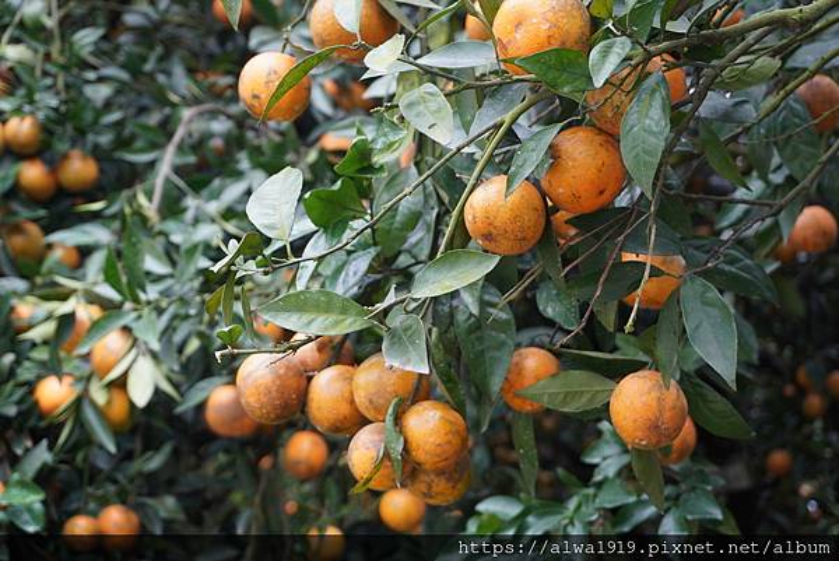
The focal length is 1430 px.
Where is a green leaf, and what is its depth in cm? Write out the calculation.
Position in the image: (646, 130)
Edges: (638, 183), (655, 73)
Apparent size = sqrt((655 - 638)^2 + (183 - 73)^2) = 111 px
Physical size: about 7.3 cm
Distance = focal length * physical size / apparent size = 1430 * 7.3 / 111 = 94.0 cm
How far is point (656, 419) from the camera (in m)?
1.022
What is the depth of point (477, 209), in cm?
99.5
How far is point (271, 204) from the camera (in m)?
1.053
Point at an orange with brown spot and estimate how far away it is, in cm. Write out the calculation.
Position in the image: (505, 216)
Edges: (464, 207), (544, 225)
Apparent size = sqrt((544 - 464)^2 + (225 - 207)^2) = 82 px
Physical size: about 5.7 cm
Distance = focal length * physical size / apparent size = 1430 * 5.7 / 82 = 99.4 cm
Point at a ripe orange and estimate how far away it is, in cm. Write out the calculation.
Position in the image: (624, 93)
Edges: (589, 114), (683, 69)
Apparent size = sqrt((683 - 589)^2 + (114 - 69)^2) = 104 px
Physical size: about 7.3 cm
Distance = focal length * physical size / apparent size = 1430 * 7.3 / 104 = 100.4 cm
